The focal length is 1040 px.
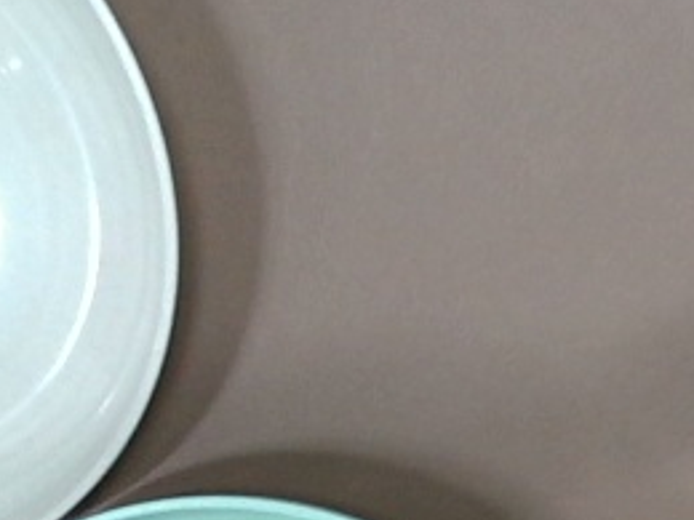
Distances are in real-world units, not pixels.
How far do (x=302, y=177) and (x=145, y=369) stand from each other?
6.4cm

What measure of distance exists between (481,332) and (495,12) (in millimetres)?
82

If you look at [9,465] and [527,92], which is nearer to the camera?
[527,92]

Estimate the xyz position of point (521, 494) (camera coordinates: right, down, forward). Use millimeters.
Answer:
(49, 66, 284)

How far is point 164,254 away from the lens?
0.276 metres

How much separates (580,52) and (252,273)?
0.342 ft

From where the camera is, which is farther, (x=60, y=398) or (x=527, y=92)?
(x=60, y=398)

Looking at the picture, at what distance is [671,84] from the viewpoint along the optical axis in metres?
0.258

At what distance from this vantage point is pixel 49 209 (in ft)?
0.963

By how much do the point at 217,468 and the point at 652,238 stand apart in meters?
0.138

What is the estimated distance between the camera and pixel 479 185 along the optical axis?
0.273 metres

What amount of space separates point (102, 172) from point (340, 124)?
0.061m

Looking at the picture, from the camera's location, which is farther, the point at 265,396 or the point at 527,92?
the point at 265,396

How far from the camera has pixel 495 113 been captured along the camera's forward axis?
0.269 m

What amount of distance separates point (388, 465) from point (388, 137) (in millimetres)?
90

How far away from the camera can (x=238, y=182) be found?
0.287 meters

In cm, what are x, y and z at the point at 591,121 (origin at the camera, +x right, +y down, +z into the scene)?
(6.2, -3.6, 26.4)

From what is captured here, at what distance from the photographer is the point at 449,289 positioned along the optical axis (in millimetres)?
279

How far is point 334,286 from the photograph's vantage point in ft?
0.939

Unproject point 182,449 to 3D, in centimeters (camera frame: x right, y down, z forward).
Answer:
(-4.6, 5.4, 30.3)

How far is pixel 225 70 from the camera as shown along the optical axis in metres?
0.284
